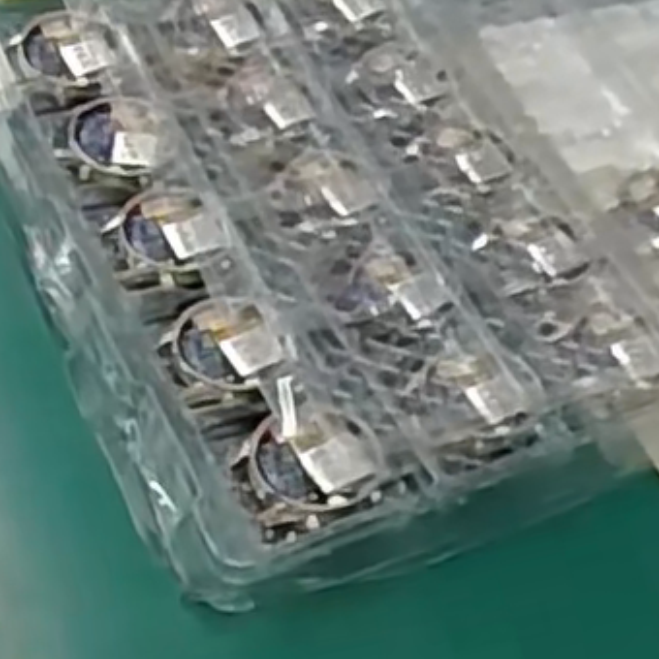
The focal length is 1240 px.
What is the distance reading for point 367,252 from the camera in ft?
1.610

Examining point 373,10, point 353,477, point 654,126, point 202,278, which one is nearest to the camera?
point 353,477

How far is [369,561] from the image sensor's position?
42.3 cm

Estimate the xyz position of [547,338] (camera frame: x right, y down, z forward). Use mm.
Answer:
(83, 3, 476)

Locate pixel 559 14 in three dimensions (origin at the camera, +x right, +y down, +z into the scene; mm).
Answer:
(117, -160, 636)

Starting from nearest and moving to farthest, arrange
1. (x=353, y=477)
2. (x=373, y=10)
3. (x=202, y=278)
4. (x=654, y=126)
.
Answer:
1. (x=353, y=477)
2. (x=202, y=278)
3. (x=654, y=126)
4. (x=373, y=10)

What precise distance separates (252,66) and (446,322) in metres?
0.161

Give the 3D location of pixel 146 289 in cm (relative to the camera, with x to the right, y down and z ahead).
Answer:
(-7.0, -1.5, 47.0)

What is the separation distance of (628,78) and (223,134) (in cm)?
20.1

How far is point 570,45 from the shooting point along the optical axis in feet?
1.932

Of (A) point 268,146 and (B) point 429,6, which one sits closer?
(A) point 268,146

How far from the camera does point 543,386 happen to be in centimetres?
45.8

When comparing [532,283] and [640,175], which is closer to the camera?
[532,283]

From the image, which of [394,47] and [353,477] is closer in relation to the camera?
[353,477]

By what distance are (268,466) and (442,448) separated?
61mm

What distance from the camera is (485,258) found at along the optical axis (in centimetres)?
49.6

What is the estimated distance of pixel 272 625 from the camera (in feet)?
1.396

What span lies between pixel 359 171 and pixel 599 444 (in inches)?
5.98

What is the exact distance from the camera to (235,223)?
484 millimetres

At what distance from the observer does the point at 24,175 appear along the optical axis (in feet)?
1.642

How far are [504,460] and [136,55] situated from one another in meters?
0.243

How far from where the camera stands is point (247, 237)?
0.482 metres

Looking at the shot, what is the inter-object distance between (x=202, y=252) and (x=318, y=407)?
0.086 metres
